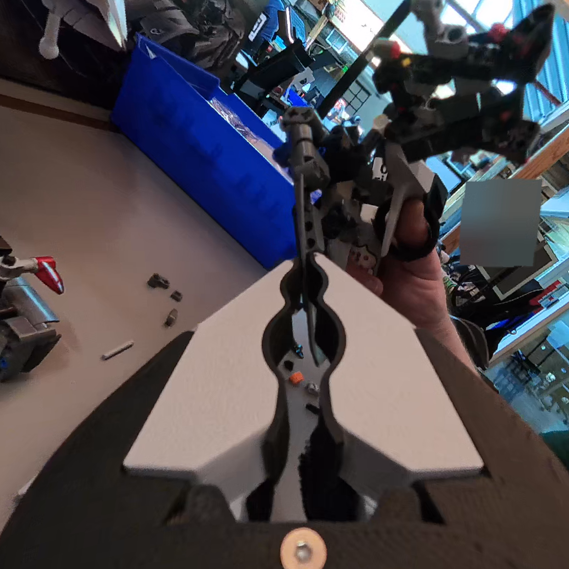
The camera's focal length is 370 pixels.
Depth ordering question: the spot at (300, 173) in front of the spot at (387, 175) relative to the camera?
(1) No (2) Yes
(2)
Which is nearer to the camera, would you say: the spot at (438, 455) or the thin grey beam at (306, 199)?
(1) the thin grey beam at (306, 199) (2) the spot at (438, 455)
(2)
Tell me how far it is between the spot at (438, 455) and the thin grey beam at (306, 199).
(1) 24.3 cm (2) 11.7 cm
(2)
